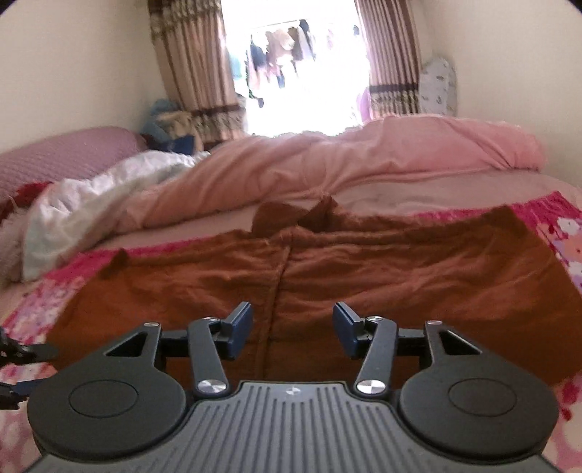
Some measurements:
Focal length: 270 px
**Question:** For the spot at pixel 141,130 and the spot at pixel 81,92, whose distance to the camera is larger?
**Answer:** The spot at pixel 141,130

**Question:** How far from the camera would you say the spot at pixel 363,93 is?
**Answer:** About 2.18 m

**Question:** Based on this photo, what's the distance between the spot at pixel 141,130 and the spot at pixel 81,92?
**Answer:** About 0.77 m

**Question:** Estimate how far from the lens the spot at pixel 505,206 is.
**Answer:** About 0.25 m

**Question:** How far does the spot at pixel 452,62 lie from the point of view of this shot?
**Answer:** About 1.59 m

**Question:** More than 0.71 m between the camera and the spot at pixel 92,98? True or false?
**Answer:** True

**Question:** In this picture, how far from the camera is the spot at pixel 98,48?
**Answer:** About 1.38 m

